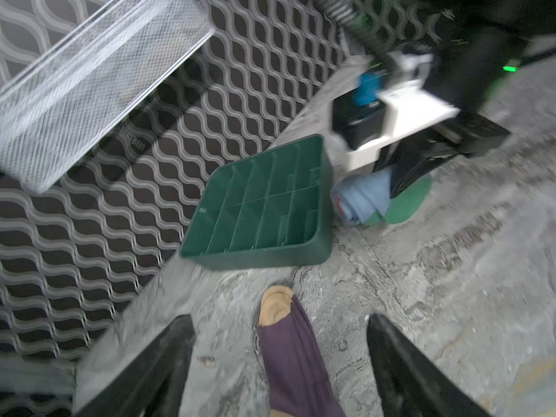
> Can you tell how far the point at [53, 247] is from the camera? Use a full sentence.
The distance between the camera and the point at [53, 247] comes out to 52 centimetres.
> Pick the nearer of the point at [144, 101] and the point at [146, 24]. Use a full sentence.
Comparing the point at [144, 101] and the point at [146, 24], the smaller distance from the camera belongs to the point at [146, 24].
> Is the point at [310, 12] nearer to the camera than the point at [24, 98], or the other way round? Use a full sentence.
The point at [24, 98] and the point at [310, 12] differ in depth, and the closer of them is the point at [24, 98].
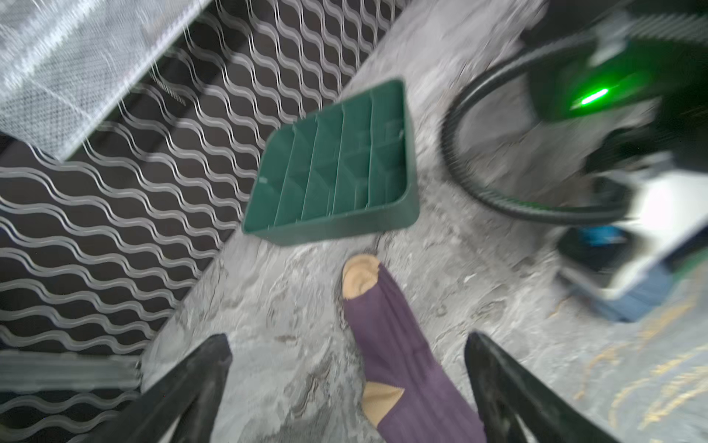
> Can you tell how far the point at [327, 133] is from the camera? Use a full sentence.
The distance between the camera and the point at [327, 133] comes out to 48 centimetres.
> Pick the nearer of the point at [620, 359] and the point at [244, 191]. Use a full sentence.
Comparing the point at [620, 359] and the point at [244, 191], the smaller distance from the camera belongs to the point at [620, 359].
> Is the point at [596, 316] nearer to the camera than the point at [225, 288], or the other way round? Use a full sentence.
The point at [225, 288] and the point at [596, 316] differ in depth, and the closer of them is the point at [596, 316].
